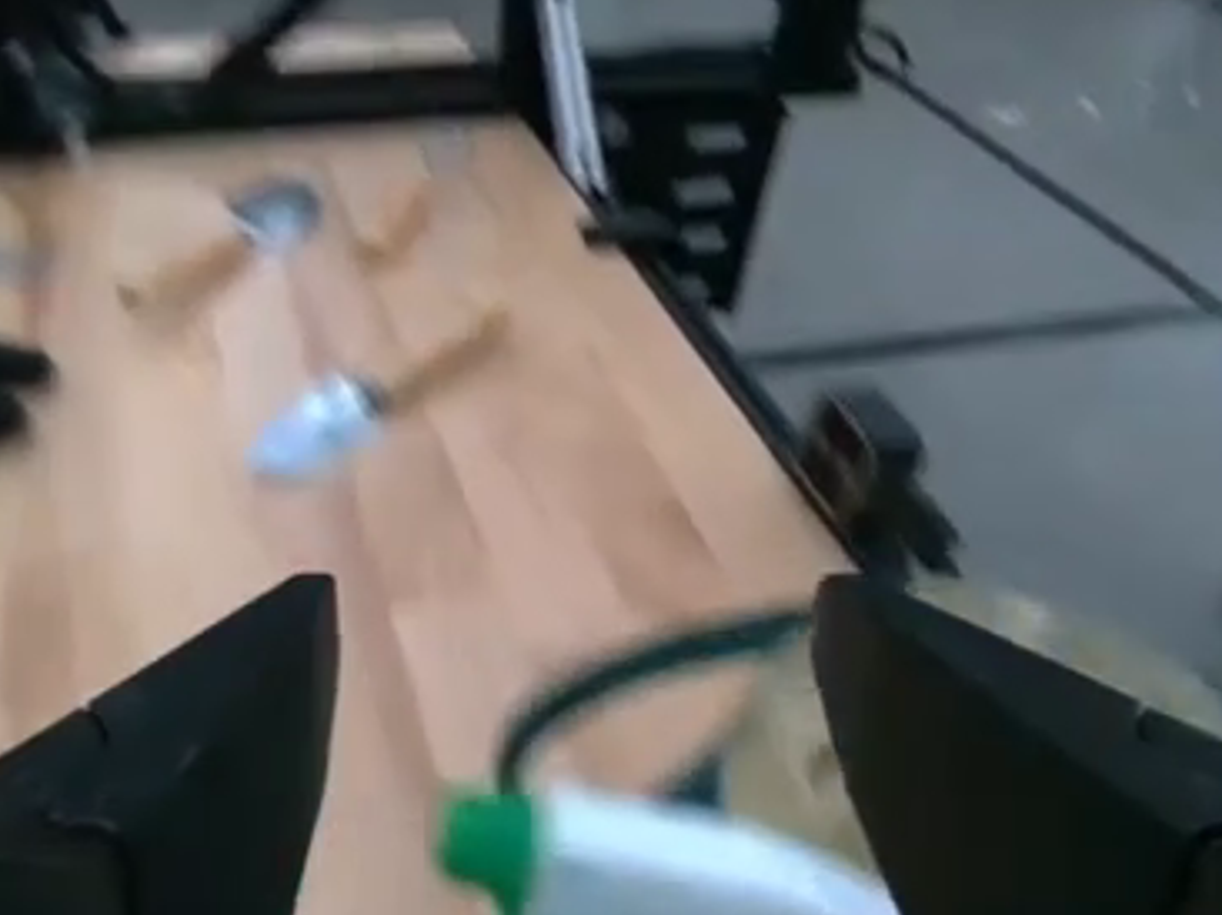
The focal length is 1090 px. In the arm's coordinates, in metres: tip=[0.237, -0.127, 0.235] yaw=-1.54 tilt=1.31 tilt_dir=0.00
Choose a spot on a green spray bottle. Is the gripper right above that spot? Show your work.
Green spray bottle: pixel (662, 903)
Where the gripper would land: below the image
Offset right in the image ≈ 0.020 m
Offset up in the image ≈ 0.008 m
Image right, in the arm's axes = (cos(yaw), sin(yaw)) = (cos(-1.54), sin(-1.54)) = (0.031, -1.000)
Image up, in the arm's axes = (-sin(yaw), cos(yaw)) = (1.000, 0.031)
Move = offset right × image right + offset up × image up = 0.020 × (0.031, -1.000) + 0.008 × (1.000, 0.031) = (0.009, -0.020) m
Goal = tip + move = (0.237, -0.127) + (0.009, -0.020) = (0.246, -0.147) m
Distance to move = √(0.009² + (-0.020)²) = 0.022 m
Lined up (within 0.02 m)? 0.022 ≥ 0.02, so no
